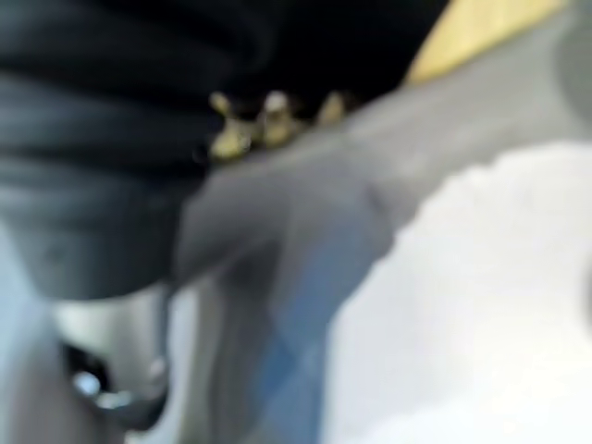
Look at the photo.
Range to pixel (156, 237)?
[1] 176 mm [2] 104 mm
2

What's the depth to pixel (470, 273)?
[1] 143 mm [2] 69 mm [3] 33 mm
1

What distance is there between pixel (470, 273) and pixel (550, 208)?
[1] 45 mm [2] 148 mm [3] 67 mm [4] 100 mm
1

